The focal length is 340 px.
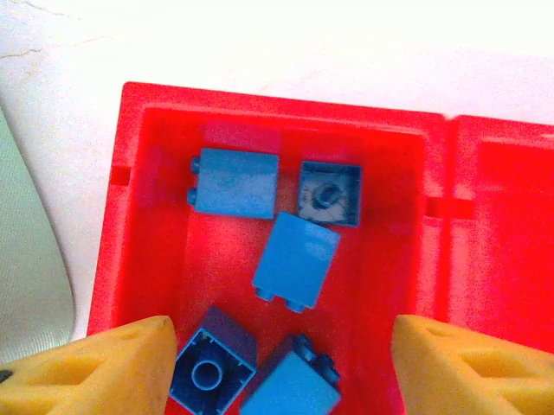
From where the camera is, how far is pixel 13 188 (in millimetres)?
179

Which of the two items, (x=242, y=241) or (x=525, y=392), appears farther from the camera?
(x=242, y=241)

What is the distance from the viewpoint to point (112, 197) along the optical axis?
11.8 centimetres

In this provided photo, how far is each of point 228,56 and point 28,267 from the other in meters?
0.16

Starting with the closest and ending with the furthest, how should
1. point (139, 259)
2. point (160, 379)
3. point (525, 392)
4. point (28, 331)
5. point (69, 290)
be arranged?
point (525, 392) → point (160, 379) → point (139, 259) → point (28, 331) → point (69, 290)

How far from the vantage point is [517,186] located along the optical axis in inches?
7.43

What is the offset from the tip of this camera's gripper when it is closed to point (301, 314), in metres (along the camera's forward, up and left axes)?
(0.095, -0.025, -0.012)

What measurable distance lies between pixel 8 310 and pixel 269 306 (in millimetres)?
121

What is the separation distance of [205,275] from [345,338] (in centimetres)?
8.5

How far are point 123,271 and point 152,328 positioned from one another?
4.3cm

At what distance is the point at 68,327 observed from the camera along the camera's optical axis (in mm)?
185

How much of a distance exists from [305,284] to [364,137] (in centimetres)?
7.2

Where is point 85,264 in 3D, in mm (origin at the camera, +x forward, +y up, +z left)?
(195, -33, 111)

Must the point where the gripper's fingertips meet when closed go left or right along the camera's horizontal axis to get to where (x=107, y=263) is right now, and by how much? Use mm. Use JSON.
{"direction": "left", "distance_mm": 60}

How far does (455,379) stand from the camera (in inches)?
2.42

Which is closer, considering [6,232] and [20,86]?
[6,232]

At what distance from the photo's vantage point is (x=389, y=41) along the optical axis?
206mm

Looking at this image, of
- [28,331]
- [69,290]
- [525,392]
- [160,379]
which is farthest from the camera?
[69,290]

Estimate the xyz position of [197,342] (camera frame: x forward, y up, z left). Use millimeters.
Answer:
(157, -63, 37)

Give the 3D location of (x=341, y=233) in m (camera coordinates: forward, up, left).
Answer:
(0.192, -0.015, -0.036)

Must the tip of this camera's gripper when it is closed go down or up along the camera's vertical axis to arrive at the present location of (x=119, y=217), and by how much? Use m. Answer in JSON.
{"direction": "up", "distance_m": 0.031}

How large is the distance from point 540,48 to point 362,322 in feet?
0.65

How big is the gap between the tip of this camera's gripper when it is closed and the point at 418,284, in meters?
0.05

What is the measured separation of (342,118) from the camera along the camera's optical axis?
4.80 inches

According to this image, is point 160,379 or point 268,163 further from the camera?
point 268,163

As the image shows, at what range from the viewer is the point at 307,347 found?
16.9 cm

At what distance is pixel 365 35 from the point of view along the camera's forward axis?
207mm
